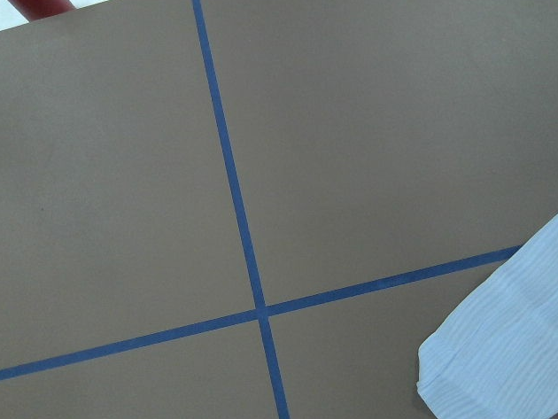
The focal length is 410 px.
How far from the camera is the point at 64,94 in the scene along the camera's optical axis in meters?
0.475

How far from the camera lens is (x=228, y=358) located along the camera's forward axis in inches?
15.50

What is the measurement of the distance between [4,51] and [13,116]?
8.9cm

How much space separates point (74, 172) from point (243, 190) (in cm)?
18.8

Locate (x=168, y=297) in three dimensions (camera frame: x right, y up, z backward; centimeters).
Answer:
(-11.0, -8.8, -41.1)

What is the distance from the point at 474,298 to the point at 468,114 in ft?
0.614

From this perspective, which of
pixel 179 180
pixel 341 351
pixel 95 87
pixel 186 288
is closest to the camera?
pixel 341 351

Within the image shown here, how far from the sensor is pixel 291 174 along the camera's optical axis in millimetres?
429

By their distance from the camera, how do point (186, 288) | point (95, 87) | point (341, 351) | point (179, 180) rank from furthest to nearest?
point (95, 87) → point (179, 180) → point (186, 288) → point (341, 351)

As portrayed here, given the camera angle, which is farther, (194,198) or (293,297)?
(194,198)

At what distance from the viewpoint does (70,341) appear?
0.410 metres

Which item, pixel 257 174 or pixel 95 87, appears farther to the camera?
pixel 95 87

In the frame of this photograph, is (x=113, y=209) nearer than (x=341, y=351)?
No

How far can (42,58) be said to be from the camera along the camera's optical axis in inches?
19.22

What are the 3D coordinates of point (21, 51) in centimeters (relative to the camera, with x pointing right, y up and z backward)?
(-30.8, 18.9, -49.3)

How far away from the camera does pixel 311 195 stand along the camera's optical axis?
0.423m

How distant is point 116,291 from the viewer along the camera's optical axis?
1.368ft

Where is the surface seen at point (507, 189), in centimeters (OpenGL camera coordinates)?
(22.6, 2.0, -40.7)

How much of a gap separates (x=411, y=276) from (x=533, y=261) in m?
0.115

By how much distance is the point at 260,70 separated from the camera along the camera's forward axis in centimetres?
46.0

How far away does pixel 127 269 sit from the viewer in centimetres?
42.1

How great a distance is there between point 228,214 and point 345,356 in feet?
0.591

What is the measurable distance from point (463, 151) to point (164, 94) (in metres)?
0.327
